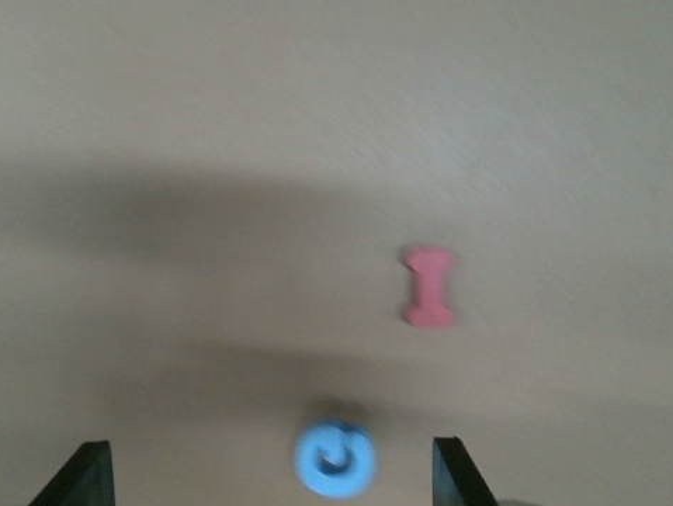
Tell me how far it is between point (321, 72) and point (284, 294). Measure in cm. About 9cm, straight-line.
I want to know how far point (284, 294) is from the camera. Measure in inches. Its depth is about 9in.
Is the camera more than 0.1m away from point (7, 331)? yes
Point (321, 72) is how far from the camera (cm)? Depth: 21cm.
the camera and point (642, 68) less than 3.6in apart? no
